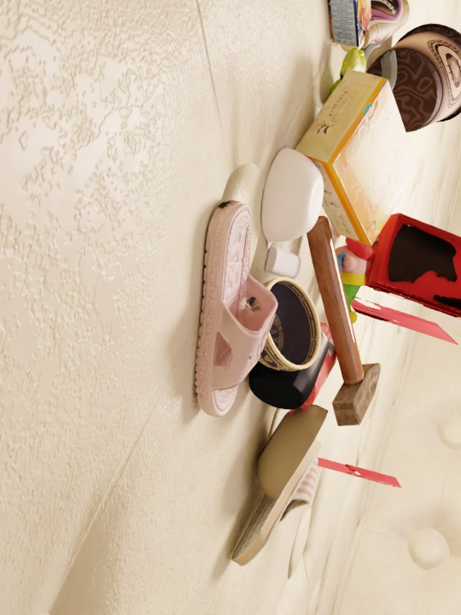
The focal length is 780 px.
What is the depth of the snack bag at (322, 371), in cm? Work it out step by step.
Opposite edges: (326, 323), (304, 408)
Actual span ≈ 13.1 cm
Span in pixels = √((326 - 304)² + (408 - 323)²) = 88 px
Distance = focal length · actual span / span in pixels = 780 · 13.1 / 88 = 116.1 cm
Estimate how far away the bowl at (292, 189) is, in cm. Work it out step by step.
Opposite edges: (292, 148), (281, 242)
Actual span ≈ 11.5 cm
Span in pixels = √((292 - 281)² + (242 - 148)²) = 95 px
Distance = focal length · actual span / span in pixels = 780 · 11.5 / 95 = 94.4 cm
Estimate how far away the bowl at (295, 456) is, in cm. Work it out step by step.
Opposite edges: (320, 406), (268, 496)
Actual span ≈ 15.2 cm
Span in pixels = √((320 - 268)² + (496 - 406)²) = 104 px
Distance = focal length · actual span / span in pixels = 780 · 15.2 / 104 = 114.0 cm
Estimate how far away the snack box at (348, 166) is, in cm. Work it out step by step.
Opposite edges: (350, 71), (372, 244)
Actual span ≈ 23.7 cm
Span in pixels = √((372 - 350)² + (244 - 71)²) = 174 px
Distance = focal length · actual span / span in pixels = 780 · 23.7 / 174 = 106.2 cm
